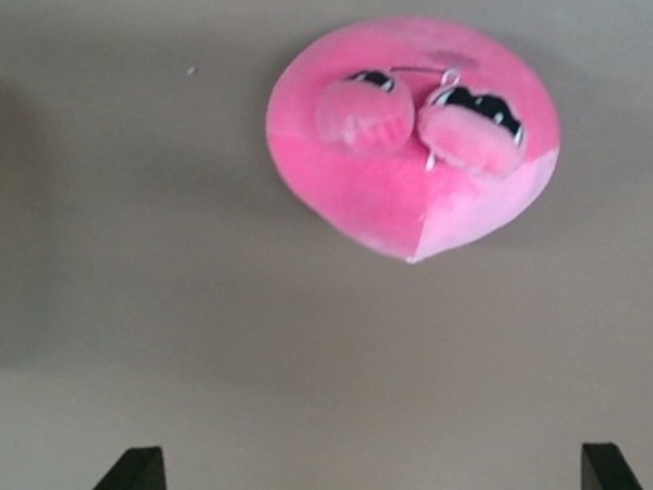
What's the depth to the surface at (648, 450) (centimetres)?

57.5 centimetres.

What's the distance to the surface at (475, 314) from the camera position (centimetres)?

56.3 centimetres.

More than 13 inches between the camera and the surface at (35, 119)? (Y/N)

Y.

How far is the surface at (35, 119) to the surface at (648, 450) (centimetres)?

56.7 centimetres.

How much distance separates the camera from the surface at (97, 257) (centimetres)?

60.7 centimetres.

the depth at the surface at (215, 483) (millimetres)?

663 millimetres.

